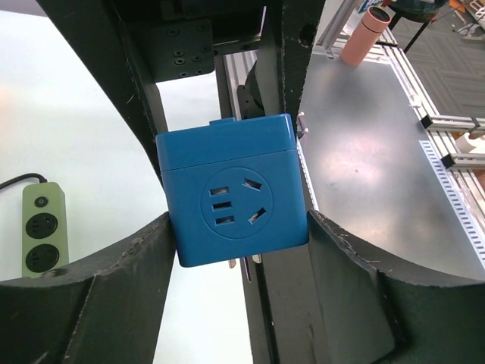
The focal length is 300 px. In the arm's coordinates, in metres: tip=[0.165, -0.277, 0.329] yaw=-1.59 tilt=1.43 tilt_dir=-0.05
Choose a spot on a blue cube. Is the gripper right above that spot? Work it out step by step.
Blue cube: at (231, 178)
Where the gripper would land: (241, 219)
Offset right in the image ~ -0.011 m
Offset up in the image ~ 0.007 m
Image right, in the arm's axes = (cos(yaw), sin(yaw)) = (cos(-1.59), sin(-1.59)) = (-0.019, -1.000)
Image up, in the arm's axes = (-sin(yaw), cos(yaw)) = (1.000, -0.019)
Move = offset right * image right + offset up * image up = -0.011 * (-0.019, -1.000) + 0.007 * (1.000, -0.019) = (0.007, 0.011) m
New position = tip + move = (0.165, -0.277) + (0.007, 0.011) = (0.172, -0.266) m
Distance to move = sqrt(0.007**2 + 0.011**2) = 0.013 m
Lined up (within 0.02 m)? 0.013 < 0.02, so yes
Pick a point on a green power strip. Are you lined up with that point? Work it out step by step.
Green power strip: at (44, 224)
Where the gripper would land: (241, 219)
Offset right in the image ~ -0.211 m
Offset up in the image ~ 0.099 m
Image right, in the arm's axes = (cos(yaw), sin(yaw)) = (cos(-1.59), sin(-1.59)) = (-0.019, -1.000)
Image up, in the arm's axes = (-sin(yaw), cos(yaw)) = (1.000, -0.019)
Move = offset right * image right + offset up * image up = -0.211 * (-0.019, -1.000) + 0.099 * (1.000, -0.019) = (0.103, 0.209) m
New position = tip + move = (0.165, -0.277) + (0.103, 0.209) = (0.268, -0.068) m
Distance to move = sqrt(0.103**2 + 0.209**2) = 0.233 m
Lined up (within 0.02 m)? 0.233 >= 0.02, so no
